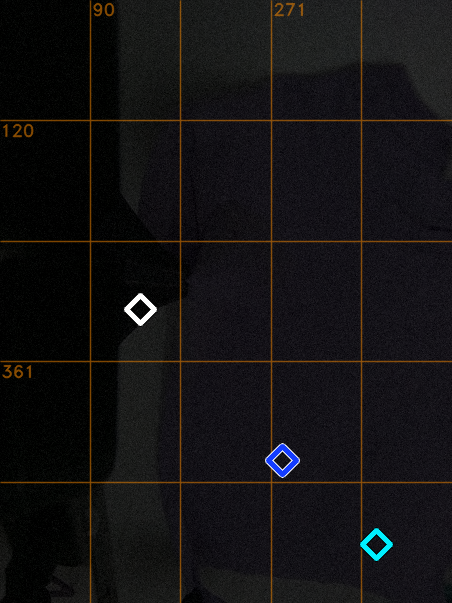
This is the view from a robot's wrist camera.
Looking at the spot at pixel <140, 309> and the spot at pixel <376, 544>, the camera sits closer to the spot at pixel <140, 309>.
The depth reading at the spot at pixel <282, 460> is 433 mm.
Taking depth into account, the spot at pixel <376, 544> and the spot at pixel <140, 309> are 588 mm apart.
